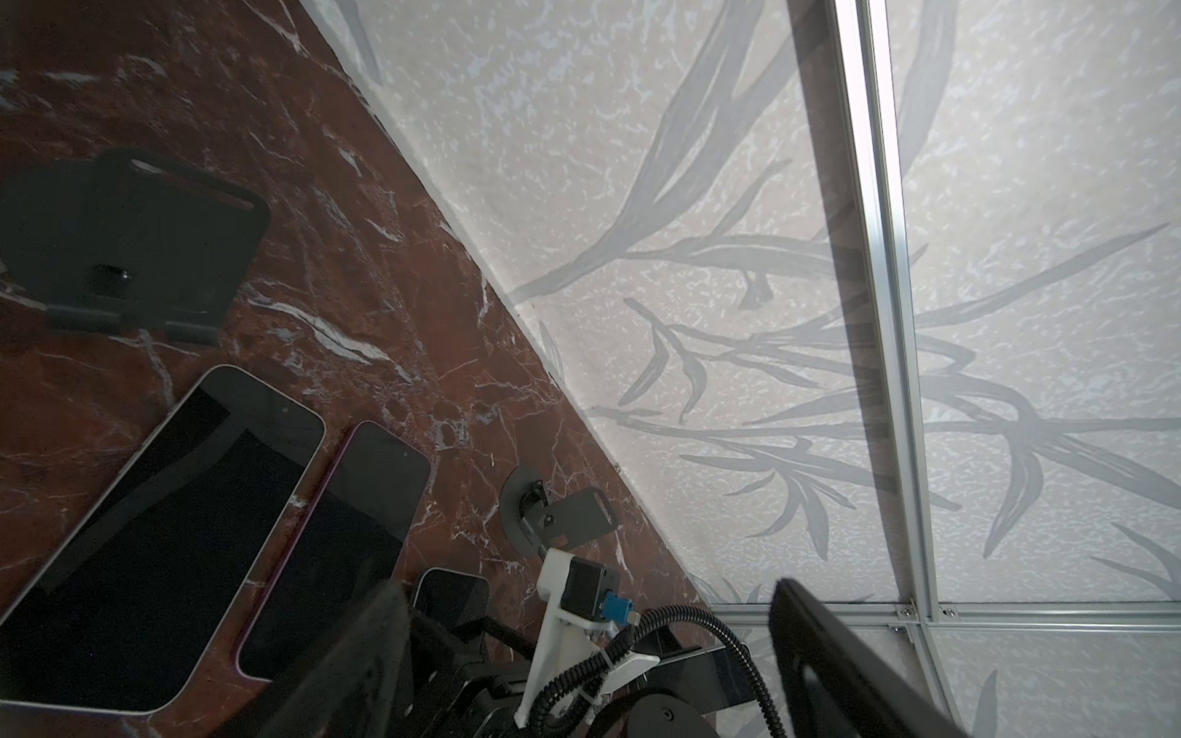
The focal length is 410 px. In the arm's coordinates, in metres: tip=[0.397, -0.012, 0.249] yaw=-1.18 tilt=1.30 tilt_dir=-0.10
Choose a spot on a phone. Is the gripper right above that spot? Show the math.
Phone: at (108, 628)
Spot straight below the gripper: (153, 626)
Gap right in the image ≈ -0.015 m
Gap up in the image ≈ -0.002 m
Image right, in the arm's axes = (cos(yaw), sin(yaw)) = (cos(-1.18), sin(-1.18)) = (0.381, -0.925)
Image up, in the arm's axes = (-sin(yaw), cos(yaw)) = (0.925, 0.381)
Move = gap right * image right + gap up * image up = -0.015 * (0.381, -0.925) + (-0.002) * (0.925, 0.381) = (-0.008, 0.013) m
Goal = tip + move = (0.397, -0.012) + (-0.008, 0.013) = (0.389, 0.001) m
Length of the move = sqrt((-0.008)^2 + 0.013^2) = 0.015 m
Lined up (within 0.02 m)? 0.015 < 0.02, so yes
